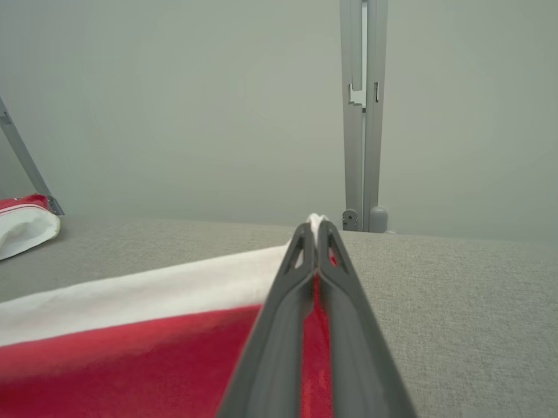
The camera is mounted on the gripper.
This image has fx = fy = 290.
1. What's the straight distance from the grey metal post at x=362, y=116 over to the point at x=539, y=281?
33.7 centimeters
2. need distance the point at x=289, y=106 to the point at x=425, y=88
22.3 centimeters
3. Camera distance of the grey metal post at x=362, y=116?
46.6 centimeters
4. What's nearer the camera in this picture, the point at x=539, y=281 or the point at x=507, y=67?
The point at x=539, y=281
5. How distant is the point at x=443, y=125 from the point at x=533, y=402?
39.1 centimeters
